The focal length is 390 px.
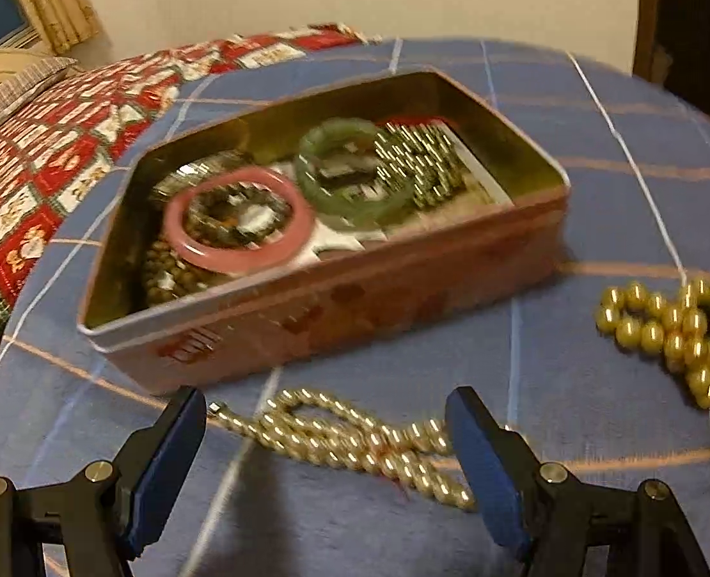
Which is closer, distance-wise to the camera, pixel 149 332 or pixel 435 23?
pixel 149 332

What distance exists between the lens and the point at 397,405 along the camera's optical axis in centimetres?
14.0

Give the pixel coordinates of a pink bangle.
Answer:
[231,221]

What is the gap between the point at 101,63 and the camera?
5.520ft

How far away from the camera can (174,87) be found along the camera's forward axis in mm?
411

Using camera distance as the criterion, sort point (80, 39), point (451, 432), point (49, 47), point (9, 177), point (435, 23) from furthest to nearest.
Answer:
point (80, 39) > point (49, 47) > point (435, 23) > point (9, 177) > point (451, 432)

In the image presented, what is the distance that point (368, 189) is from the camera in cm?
22.2

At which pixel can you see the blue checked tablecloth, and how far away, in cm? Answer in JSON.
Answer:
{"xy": [384, 563], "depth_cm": 10.2}

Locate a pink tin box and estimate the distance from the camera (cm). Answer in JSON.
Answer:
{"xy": [346, 301], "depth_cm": 13.8}

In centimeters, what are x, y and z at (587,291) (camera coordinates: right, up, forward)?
(10.5, -0.1, 15.5)

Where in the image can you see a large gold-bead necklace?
[672,333]

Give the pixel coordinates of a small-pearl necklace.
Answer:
(359, 448)

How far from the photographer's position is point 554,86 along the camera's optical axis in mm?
282

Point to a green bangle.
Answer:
(352, 173)

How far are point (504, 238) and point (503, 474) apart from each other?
0.086 metres

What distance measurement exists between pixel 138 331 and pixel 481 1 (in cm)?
142.9

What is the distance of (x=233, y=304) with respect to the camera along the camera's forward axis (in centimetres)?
12.7

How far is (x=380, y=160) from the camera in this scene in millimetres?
203

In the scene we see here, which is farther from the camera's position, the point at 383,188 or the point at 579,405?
the point at 383,188

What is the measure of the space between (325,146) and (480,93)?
16.7cm

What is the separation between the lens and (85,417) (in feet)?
0.472

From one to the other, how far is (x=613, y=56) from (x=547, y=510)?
1.400m

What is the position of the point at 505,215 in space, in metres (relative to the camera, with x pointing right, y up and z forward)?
(0.052, 0.025, 0.128)
